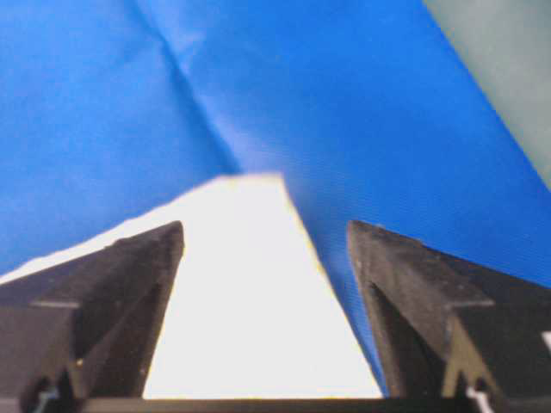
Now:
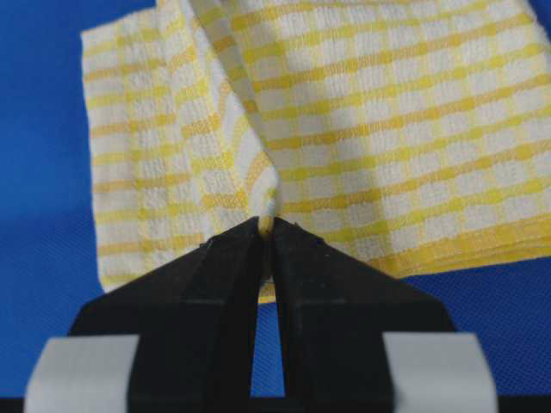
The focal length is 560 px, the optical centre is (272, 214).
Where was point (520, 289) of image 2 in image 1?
out of view
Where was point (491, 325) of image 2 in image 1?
out of view
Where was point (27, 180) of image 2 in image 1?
out of view
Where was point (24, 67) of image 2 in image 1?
out of view
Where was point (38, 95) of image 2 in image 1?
out of view
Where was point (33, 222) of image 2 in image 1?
out of view
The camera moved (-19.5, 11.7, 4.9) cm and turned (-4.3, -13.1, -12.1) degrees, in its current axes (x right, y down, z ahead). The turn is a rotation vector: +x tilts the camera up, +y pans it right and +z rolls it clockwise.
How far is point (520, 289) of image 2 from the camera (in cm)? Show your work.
Same point in image 1: out of view, so can't triangulate
Depth ≈ 20.0 cm
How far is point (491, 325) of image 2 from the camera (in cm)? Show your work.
Same point in image 1: out of view, so can't triangulate
Depth ≈ 19.8 cm
